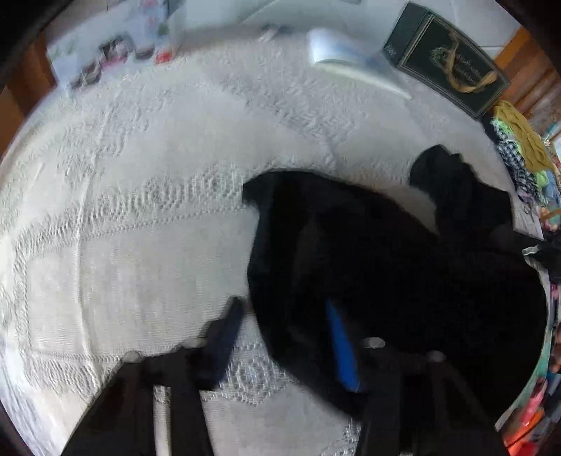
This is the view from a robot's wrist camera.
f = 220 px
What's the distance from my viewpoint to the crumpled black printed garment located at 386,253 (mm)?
Maybe 126mm.
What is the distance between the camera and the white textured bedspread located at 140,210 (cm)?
Roughly 12.2cm from the viewpoint.
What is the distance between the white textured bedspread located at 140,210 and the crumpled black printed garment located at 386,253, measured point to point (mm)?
165mm or so.
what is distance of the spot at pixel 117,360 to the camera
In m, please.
That's 0.093m.
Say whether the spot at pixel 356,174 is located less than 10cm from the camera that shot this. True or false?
false
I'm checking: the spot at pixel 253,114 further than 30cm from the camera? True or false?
false
